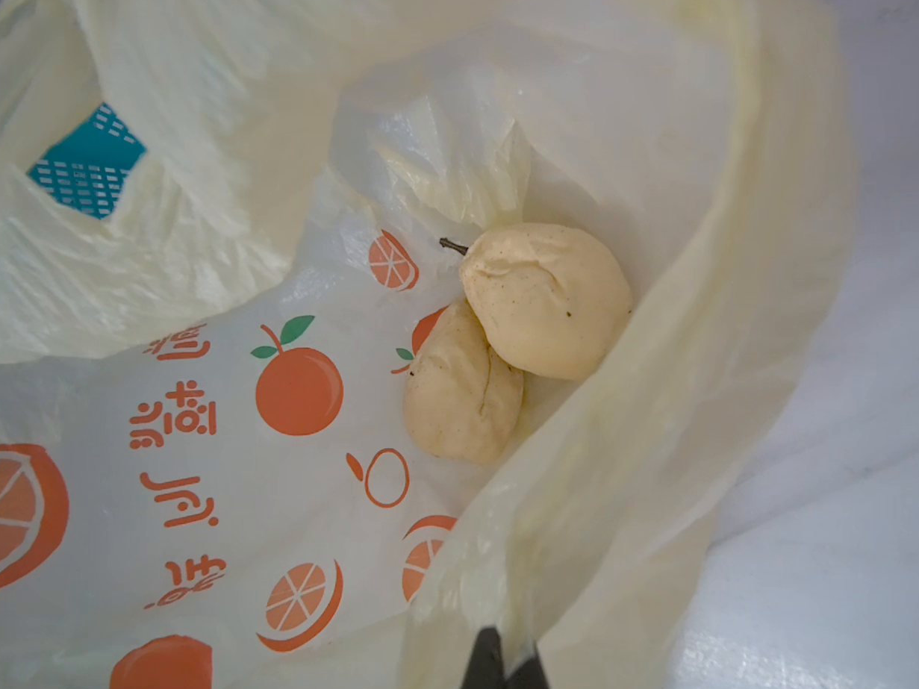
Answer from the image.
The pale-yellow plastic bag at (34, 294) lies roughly 14.2 centimetres from the fingertips.
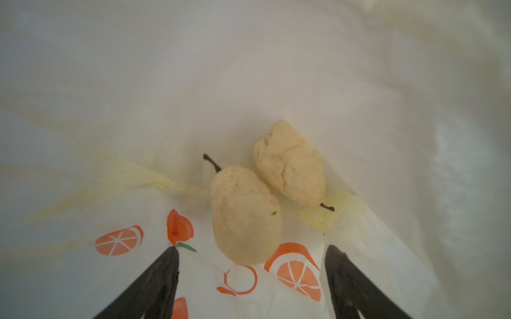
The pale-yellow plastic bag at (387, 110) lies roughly 22.7 centimetres from the fingertips.
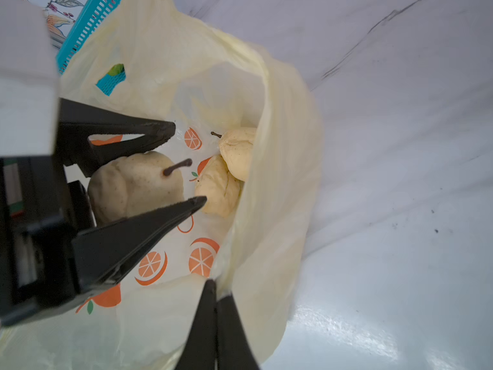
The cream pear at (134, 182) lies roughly 8.7 centimetres from the fingertips.
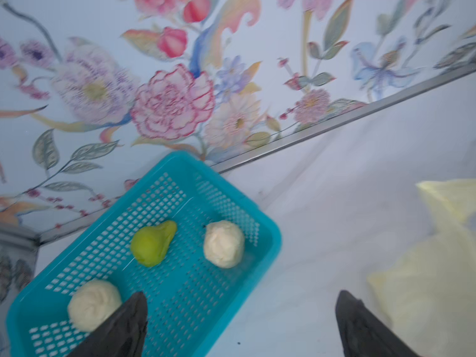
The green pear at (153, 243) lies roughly 31.6 centimetres from the fingertips.
